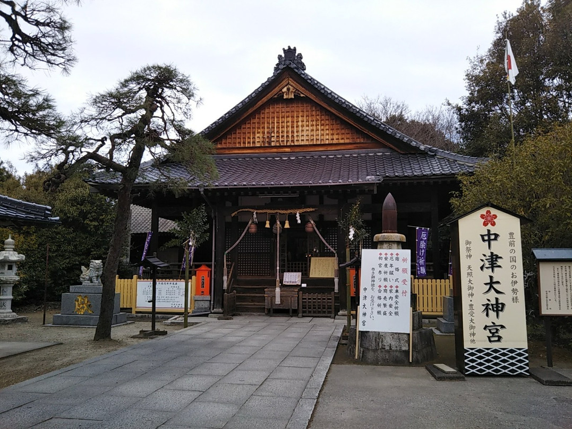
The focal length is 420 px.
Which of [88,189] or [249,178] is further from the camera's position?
[88,189]

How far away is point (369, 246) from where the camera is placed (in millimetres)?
13834

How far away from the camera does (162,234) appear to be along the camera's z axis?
2049 centimetres

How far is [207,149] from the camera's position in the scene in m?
9.27

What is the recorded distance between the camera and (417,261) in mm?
11982

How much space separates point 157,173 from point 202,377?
9.73 meters

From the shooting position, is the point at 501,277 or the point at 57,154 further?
the point at 57,154

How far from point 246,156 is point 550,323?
38.1 feet

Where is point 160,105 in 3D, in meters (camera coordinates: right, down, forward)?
(-2.72, -2.36, 9.10)

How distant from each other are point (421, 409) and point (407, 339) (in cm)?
230

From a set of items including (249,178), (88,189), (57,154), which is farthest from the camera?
(88,189)

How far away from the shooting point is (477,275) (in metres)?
6.21

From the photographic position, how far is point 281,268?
1397 centimetres

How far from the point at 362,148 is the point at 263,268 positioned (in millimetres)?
5572

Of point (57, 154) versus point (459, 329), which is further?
point (57, 154)

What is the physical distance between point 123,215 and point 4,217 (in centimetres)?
238

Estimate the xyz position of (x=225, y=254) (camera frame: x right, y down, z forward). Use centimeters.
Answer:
(-187, 122, 1291)

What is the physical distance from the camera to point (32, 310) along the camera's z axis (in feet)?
52.3

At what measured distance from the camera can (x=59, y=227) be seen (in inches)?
703

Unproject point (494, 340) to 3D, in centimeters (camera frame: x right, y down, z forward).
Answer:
(299, 180, 601)

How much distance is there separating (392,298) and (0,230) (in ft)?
49.8

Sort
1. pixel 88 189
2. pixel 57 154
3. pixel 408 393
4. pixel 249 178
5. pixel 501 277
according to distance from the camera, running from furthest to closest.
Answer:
pixel 88 189
pixel 249 178
pixel 57 154
pixel 501 277
pixel 408 393

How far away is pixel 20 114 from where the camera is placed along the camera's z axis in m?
5.73
